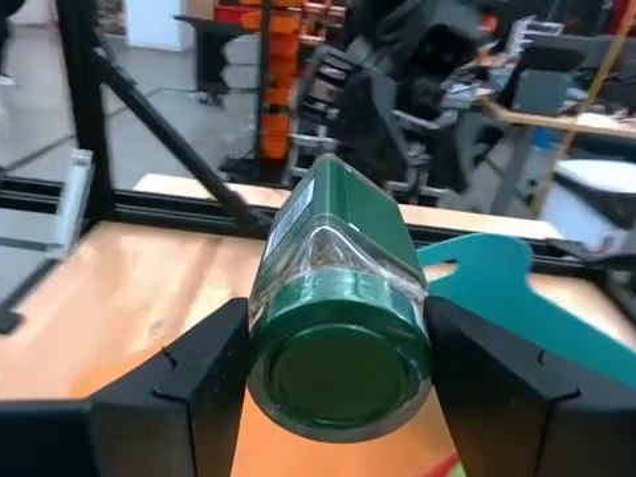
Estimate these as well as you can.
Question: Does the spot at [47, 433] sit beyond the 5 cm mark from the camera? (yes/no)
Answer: no

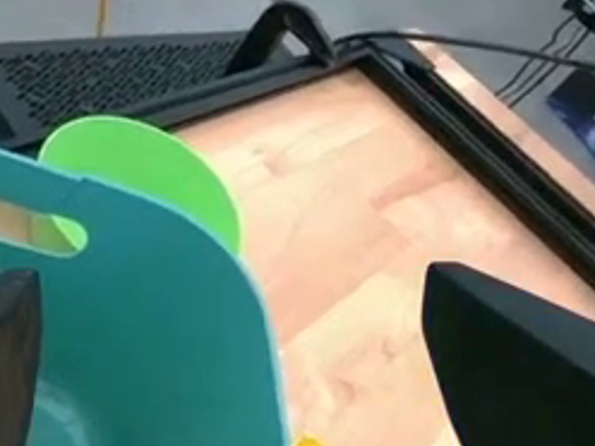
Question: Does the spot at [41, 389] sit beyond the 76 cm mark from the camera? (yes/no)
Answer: no

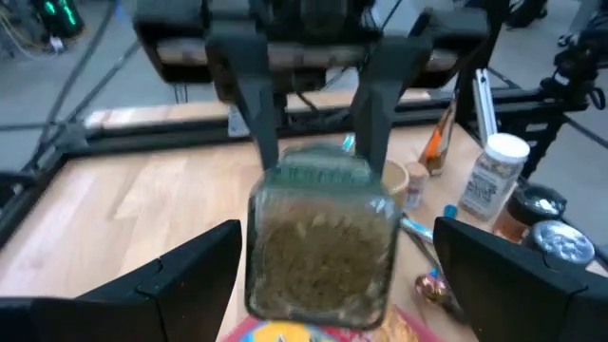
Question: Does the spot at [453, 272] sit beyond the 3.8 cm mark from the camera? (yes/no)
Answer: yes

